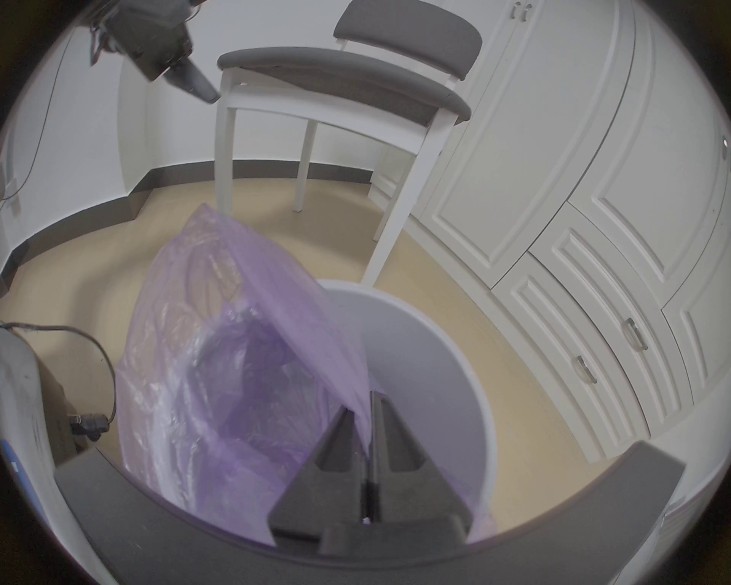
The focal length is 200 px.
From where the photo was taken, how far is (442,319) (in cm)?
55.7

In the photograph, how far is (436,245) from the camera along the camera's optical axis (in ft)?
2.492

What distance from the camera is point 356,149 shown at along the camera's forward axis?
978 millimetres

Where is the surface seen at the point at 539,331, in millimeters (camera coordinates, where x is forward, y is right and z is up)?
(486, 540, -120)

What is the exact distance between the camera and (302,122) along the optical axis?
733mm

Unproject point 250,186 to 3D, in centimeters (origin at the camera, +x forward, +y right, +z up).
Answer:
(74.2, -51.8, 47.7)

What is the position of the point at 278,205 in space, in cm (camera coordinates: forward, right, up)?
(69.9, -34.3, 34.6)

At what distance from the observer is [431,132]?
0.198 metres

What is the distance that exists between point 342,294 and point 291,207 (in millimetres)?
690

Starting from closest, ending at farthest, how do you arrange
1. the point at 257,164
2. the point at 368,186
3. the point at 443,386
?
the point at 443,386
the point at 257,164
the point at 368,186

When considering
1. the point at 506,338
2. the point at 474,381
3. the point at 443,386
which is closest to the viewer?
the point at 474,381

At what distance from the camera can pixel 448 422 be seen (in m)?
0.153

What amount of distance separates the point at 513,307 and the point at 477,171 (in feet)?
1.520

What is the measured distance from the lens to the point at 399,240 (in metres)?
0.790

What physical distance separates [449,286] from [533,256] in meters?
0.303

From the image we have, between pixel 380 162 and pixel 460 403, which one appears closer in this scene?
pixel 460 403

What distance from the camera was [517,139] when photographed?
0.397 meters

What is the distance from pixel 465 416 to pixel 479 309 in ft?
2.023

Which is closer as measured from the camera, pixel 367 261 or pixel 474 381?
pixel 474 381

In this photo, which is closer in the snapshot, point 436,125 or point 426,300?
point 436,125

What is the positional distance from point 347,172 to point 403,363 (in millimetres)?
1183

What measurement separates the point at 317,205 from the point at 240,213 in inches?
12.51

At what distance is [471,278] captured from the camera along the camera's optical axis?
0.664 metres
